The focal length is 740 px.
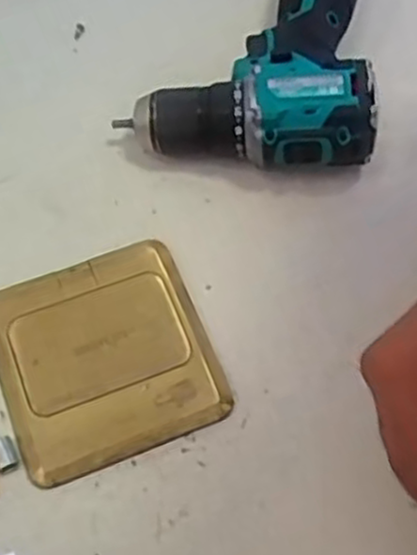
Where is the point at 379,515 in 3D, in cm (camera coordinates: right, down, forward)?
(9.0, 12.5, 39.6)

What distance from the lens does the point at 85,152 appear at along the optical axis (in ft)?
1.639

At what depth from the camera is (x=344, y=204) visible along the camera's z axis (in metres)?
0.483

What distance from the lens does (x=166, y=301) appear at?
442mm

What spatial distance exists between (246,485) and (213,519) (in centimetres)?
2.5

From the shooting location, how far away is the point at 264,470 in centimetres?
40.4

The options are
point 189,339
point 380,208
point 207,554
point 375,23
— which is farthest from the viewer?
point 375,23

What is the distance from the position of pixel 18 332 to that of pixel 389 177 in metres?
0.256

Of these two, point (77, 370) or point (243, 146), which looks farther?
point (243, 146)

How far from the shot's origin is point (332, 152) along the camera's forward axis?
0.455 m

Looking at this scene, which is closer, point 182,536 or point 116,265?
point 182,536

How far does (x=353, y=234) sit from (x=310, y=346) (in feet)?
0.272

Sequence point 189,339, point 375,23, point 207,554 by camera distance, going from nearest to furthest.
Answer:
1. point 207,554
2. point 189,339
3. point 375,23

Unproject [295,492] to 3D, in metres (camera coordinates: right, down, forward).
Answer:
(0.046, 0.114, 0.400)

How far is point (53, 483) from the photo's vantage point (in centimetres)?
39.9

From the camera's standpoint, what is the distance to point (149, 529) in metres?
0.391

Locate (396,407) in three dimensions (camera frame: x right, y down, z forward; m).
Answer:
(0.083, 0.057, 0.329)

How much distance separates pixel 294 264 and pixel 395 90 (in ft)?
0.529

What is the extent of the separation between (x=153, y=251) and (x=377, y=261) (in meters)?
0.137

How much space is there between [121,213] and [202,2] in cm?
20.7

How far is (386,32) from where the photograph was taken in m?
0.560

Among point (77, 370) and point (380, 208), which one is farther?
point (380, 208)

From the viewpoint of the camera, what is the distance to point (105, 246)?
0.462 meters
